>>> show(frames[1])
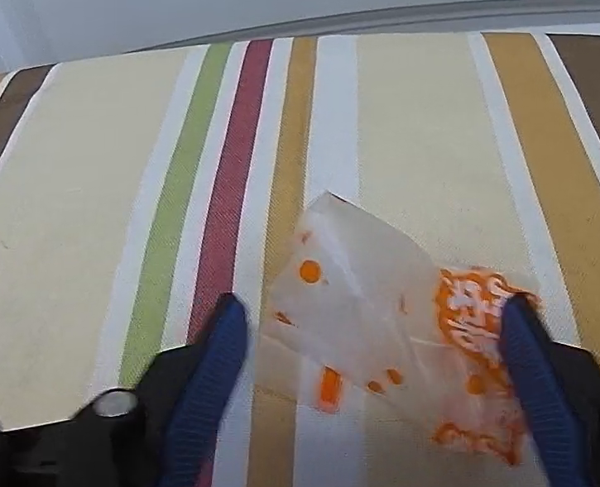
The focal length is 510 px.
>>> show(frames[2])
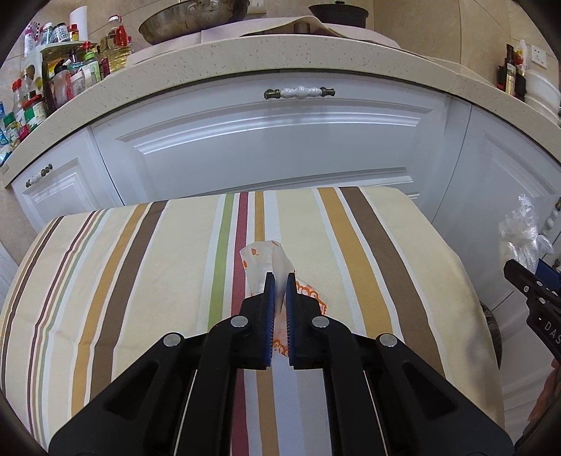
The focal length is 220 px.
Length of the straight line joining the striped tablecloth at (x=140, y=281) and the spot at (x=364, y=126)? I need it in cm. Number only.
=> 45.1
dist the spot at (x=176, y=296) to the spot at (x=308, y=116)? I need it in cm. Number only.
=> 34.7
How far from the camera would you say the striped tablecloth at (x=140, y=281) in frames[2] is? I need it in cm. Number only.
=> 19.2
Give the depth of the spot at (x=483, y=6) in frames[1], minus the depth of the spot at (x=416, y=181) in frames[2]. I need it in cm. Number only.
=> -18.7
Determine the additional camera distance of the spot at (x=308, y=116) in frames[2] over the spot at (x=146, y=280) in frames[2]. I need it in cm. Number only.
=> 15.7
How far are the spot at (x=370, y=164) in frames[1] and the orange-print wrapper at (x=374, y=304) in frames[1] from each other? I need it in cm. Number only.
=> 7.2
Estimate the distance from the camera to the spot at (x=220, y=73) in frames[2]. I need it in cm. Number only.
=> 25.3
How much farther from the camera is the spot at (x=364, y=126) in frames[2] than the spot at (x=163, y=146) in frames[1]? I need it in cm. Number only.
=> 18.7
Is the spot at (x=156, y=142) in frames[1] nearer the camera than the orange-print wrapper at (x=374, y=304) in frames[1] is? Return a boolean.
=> false
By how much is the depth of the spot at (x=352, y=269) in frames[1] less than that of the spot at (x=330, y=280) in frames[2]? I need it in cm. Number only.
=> 7.8
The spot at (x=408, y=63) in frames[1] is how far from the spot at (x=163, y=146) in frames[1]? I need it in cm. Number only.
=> 10.6
